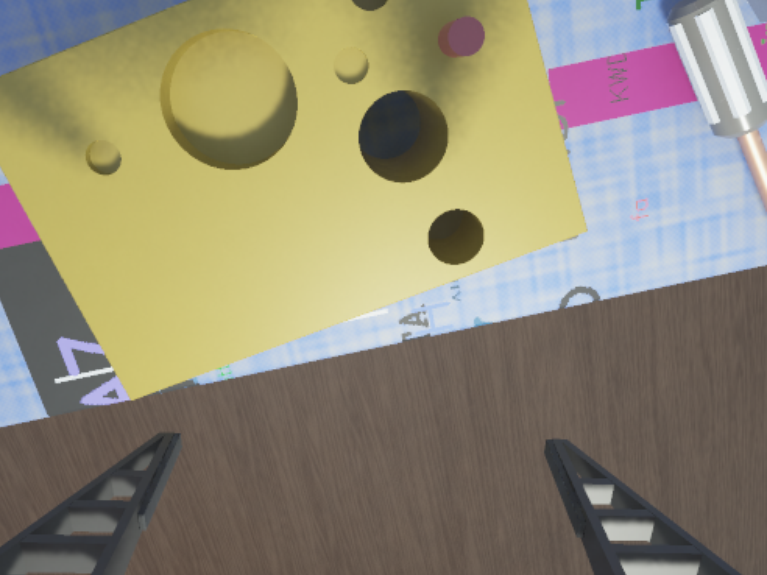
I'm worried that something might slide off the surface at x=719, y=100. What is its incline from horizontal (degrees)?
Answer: around 53°
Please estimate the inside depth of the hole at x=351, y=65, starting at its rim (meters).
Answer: around 0.004 m
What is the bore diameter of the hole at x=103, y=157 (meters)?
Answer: around 0.012 m
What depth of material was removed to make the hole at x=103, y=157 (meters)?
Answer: around 0.005 m
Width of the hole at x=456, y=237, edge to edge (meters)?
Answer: around 0.021 m
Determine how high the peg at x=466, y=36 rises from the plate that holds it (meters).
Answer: around 0.019 m
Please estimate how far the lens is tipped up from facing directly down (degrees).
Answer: around 19°
